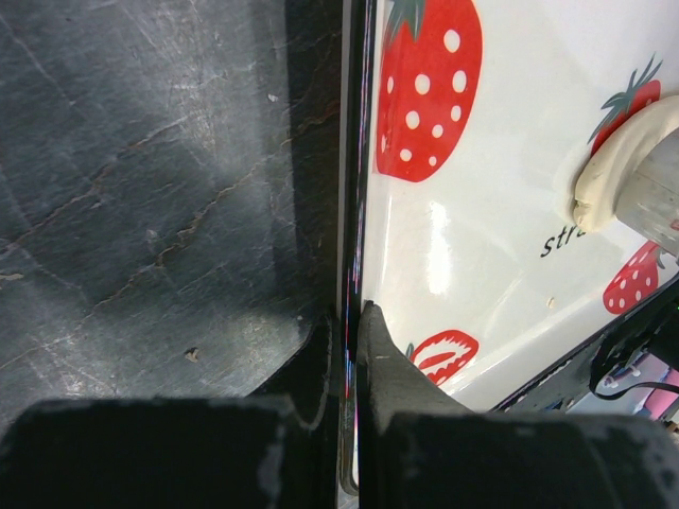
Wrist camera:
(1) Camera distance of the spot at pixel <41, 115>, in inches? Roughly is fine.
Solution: about 3 inches
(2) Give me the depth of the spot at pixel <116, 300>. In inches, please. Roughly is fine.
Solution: about 4 inches
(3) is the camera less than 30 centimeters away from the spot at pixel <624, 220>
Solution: yes
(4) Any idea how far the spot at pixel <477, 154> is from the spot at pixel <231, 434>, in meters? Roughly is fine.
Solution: about 0.13 meters
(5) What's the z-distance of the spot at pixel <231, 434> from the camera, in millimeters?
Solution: about 33 millimeters
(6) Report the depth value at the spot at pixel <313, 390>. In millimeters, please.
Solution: about 80 millimeters
